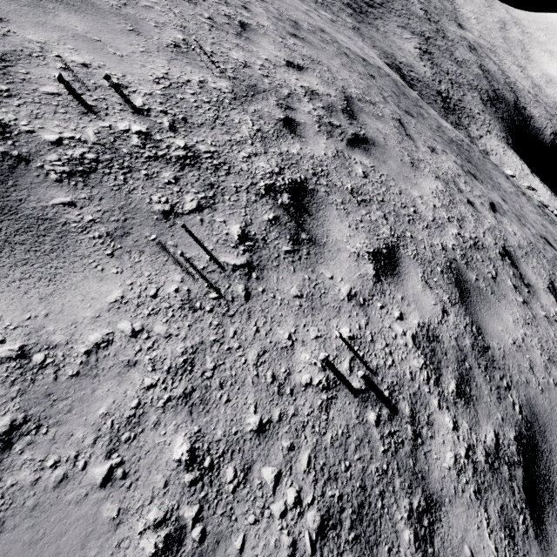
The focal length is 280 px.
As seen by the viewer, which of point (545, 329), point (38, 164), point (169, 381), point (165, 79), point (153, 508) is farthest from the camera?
point (545, 329)

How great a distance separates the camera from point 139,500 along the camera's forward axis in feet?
3.38

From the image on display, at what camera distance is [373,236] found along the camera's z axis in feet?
9.33

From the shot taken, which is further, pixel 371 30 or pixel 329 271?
pixel 371 30

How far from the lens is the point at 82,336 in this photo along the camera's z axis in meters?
1.21

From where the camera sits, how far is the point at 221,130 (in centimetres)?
253

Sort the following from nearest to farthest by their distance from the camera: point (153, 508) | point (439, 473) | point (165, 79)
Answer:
point (153, 508) → point (439, 473) → point (165, 79)

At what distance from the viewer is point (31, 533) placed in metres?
0.88

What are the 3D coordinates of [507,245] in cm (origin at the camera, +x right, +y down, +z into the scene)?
(398, -57, 483)

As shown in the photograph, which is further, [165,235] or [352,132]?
[352,132]

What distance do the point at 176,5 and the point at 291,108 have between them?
2072 mm

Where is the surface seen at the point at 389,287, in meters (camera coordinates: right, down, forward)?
(1.00, 0.08, 2.50)

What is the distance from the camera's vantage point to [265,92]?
138 inches

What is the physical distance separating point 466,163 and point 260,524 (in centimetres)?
1174

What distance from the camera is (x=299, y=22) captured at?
8039 mm

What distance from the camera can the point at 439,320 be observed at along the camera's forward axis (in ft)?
8.50

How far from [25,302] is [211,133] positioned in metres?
1.91

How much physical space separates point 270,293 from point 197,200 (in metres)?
0.83

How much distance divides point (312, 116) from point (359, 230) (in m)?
2.09

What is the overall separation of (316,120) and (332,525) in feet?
13.7

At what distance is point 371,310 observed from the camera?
2.22 meters

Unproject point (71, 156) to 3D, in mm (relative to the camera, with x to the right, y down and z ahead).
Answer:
(-1221, -722, 1645)

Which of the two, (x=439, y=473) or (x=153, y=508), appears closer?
(x=153, y=508)
